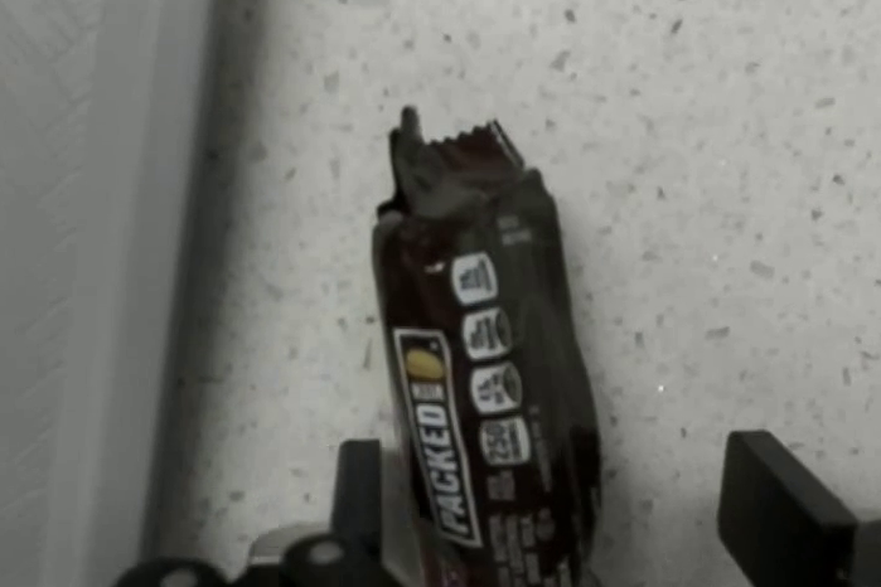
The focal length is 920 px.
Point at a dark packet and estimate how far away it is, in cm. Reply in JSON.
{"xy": [488, 373], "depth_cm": 13.9}
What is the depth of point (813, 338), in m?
0.173
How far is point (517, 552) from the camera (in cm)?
14.6
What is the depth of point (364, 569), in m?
0.114
